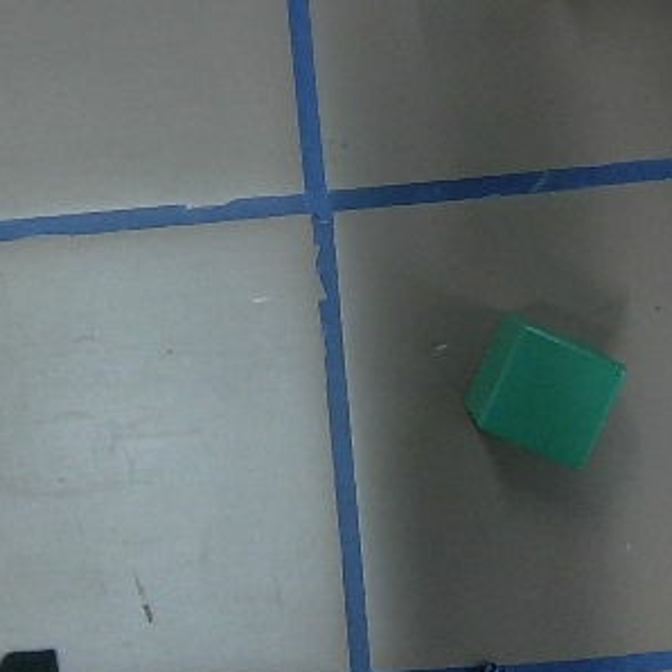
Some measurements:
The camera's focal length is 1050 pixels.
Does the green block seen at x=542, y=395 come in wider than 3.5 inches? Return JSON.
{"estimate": false}
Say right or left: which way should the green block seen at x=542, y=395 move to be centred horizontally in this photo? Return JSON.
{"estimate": "left"}
